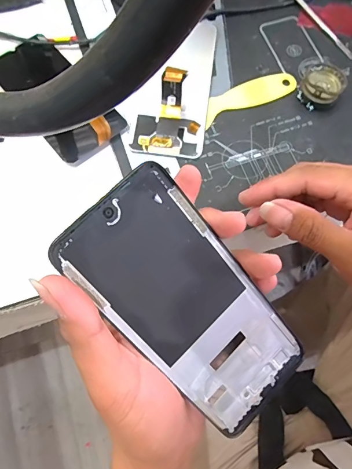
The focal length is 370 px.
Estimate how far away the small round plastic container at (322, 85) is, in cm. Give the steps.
Edge pixels: (299, 85), (347, 85)
Actual size: about 4.7 cm
Size in the image = 347 - 299 = 48 px
Depth = focal length * actual size / size in the image = 370 * 4.7 / 48 = 36.2 cm
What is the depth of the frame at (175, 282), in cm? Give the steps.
Edge pixels: (96, 202), (279, 386)
Actual size: about 14.8 cm
Size in the image = sqrt((279 - 96)^2 + (386 - 202)^2) = 260 px
Depth = focal length * actual size / size in the image = 370 * 14.8 / 260 = 21.1 cm
